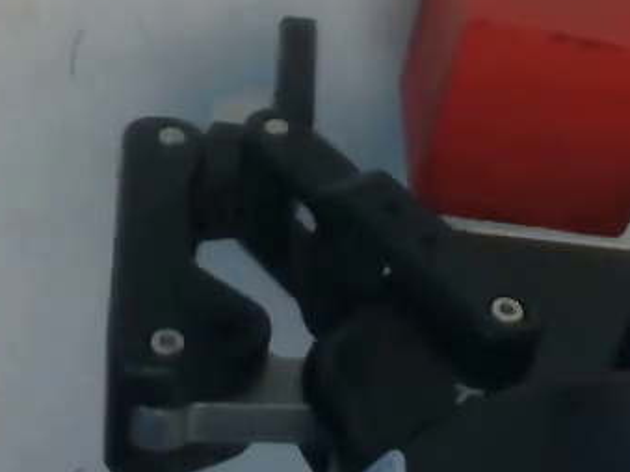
(1) Give the depth of the red cube at (x=549, y=58) relative to the camera. Roughly is fine.
Solution: 208 millimetres.
